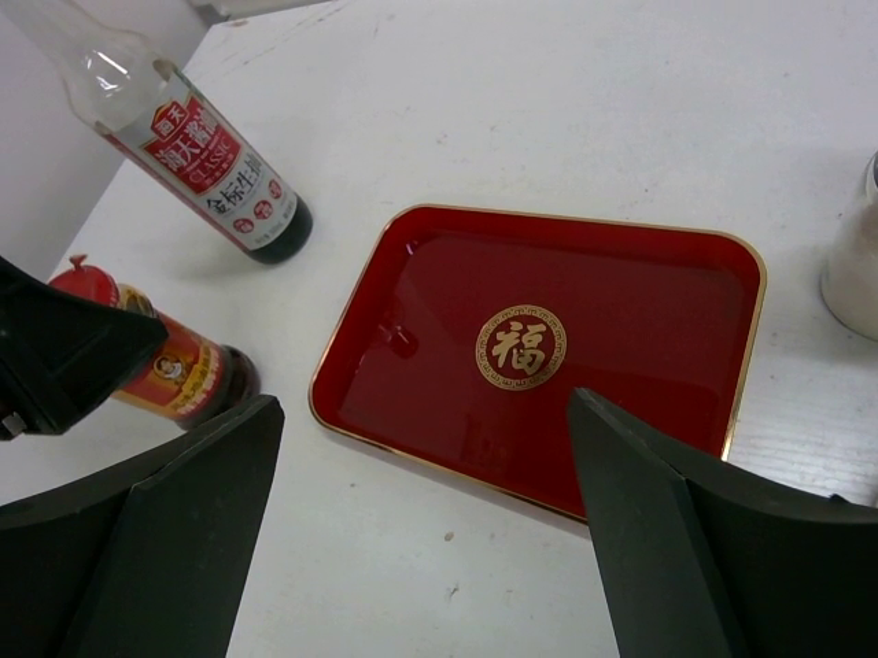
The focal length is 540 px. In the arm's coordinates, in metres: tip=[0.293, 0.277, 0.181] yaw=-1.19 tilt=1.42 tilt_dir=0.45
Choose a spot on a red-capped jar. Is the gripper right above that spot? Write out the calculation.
Red-capped jar: pixel (196, 377)
Where the gripper would land: (550, 513)
Offset right in the image ≈ -0.204 m
Offset up in the image ≈ 0.091 m
Image right, in the arm's axes = (cos(yaw), sin(yaw)) = (cos(-1.19), sin(-1.19)) = (0.372, -0.928)
Image up, in the arm's axes = (-sin(yaw), cos(yaw)) = (0.928, 0.372)
Move = offset right × image right + offset up × image up = -0.204 × (0.372, -0.928) + 0.091 × (0.928, 0.372) = (0.009, 0.223) m
Goal = tip + move = (0.293, 0.277) + (0.009, 0.223) = (0.302, 0.500) m
Length of the move = √(0.009² + 0.223²) = 0.223 m
Lined up (within 0.02 m)? 0.223 ≥ 0.02, so no
